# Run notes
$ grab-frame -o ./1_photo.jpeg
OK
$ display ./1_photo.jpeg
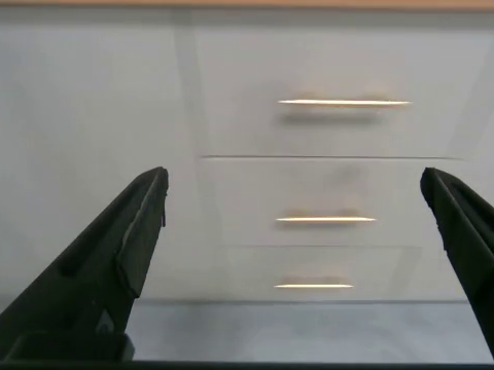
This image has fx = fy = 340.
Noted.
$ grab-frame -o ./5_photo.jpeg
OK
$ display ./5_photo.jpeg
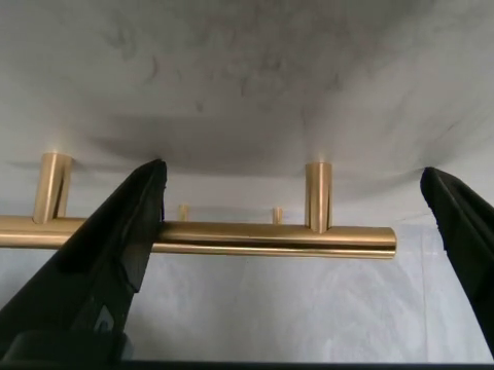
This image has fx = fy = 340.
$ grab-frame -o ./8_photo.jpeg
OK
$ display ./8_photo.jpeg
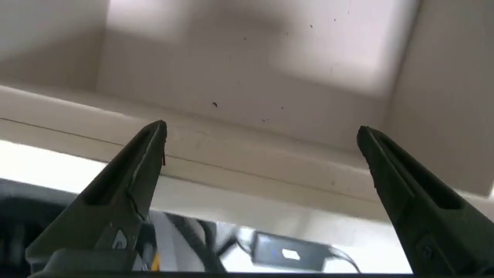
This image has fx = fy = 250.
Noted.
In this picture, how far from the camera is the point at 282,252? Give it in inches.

Approximately 25.9 inches

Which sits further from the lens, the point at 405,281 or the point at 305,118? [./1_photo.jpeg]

The point at 405,281

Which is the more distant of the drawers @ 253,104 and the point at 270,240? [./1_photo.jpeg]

The point at 270,240

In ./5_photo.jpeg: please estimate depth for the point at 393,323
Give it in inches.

Approximately 19.7 inches

